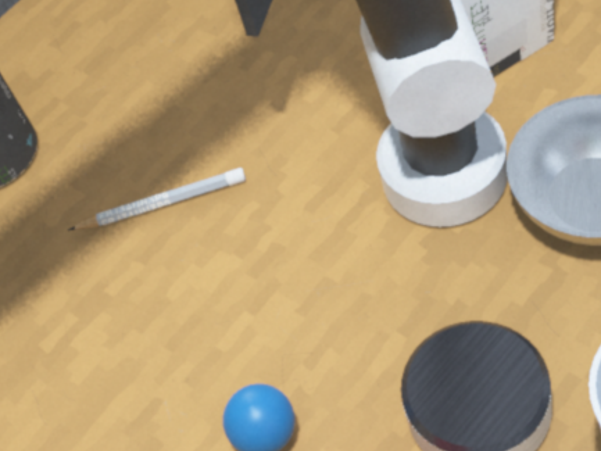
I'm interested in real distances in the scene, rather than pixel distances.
Give an estimate of the distance between pixel [272, 97] and pixel [533, 149]. Tell me briefly. Answer: It's about 8.1 inches.
Between pixel [492, 56] and pixel [376, 423], how far is it? Tell me briefly. Answer: Roughly 10.9 inches in a straight line.
What is the distance between the camera and pixel [492, 56]? Tell me briefly. Answer: Depth: 31.3 inches.
Depth estimate for pixel [35, 226], please. Tell me briefly. Answer: Somewhere near 32.4 inches.
Find the distance between pixel [222, 274] and the camera. Tell me briefly. Answer: The depth is 30.2 inches.
Quick one: how much further out is pixel [272, 97] than pixel [376, 423]? Tell me briefly. Answer: Close to 6.4 inches.
Find the distance between pixel [533, 149] and the camera. Tell me briefly. Answer: Roughly 29.5 inches from the viewpoint.
